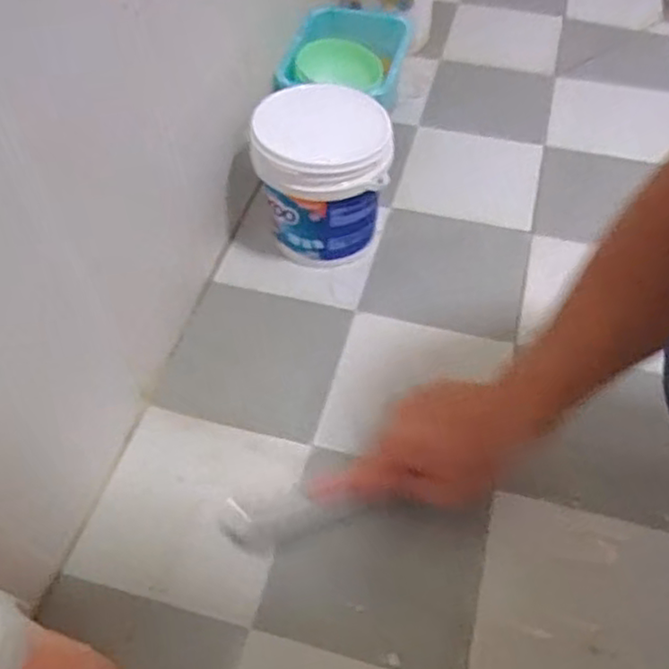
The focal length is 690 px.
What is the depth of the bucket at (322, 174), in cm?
66.1
